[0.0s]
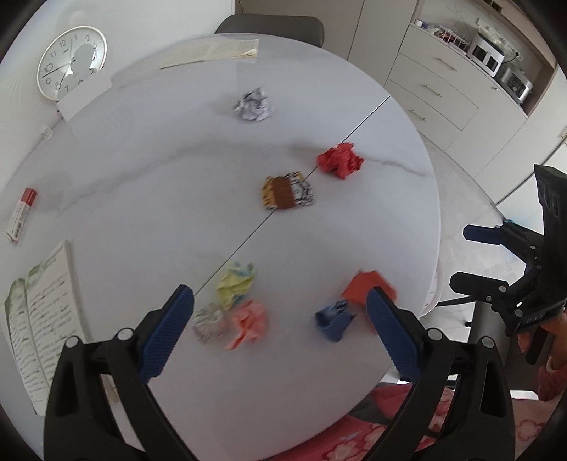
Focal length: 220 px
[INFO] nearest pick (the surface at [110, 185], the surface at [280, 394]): the surface at [280, 394]
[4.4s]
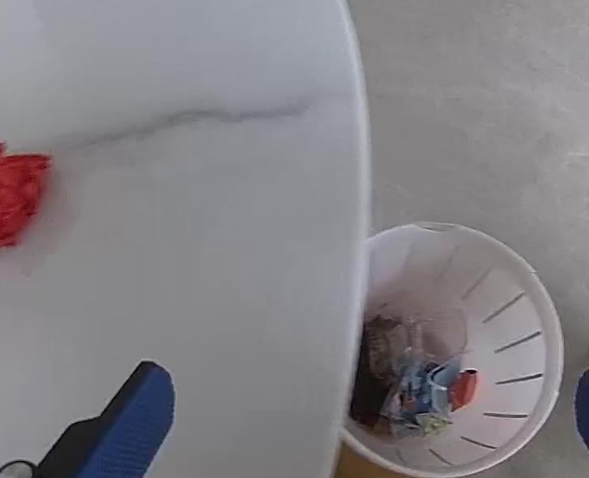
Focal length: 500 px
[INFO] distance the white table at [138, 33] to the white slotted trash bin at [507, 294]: 44.9 centimeters
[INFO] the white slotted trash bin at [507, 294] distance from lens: 51.6 centimeters
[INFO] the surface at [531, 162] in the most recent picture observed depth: 115.9 centimeters
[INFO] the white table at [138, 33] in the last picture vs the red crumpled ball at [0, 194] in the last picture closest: the red crumpled ball
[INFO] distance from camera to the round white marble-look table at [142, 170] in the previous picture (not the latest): 29.5 centimeters
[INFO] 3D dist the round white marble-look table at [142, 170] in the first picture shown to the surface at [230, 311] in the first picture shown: 26.1 centimeters
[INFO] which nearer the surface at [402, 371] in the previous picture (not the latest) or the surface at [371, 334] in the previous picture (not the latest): the surface at [402, 371] in the previous picture (not the latest)
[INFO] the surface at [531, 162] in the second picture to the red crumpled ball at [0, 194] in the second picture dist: 120.8 centimeters
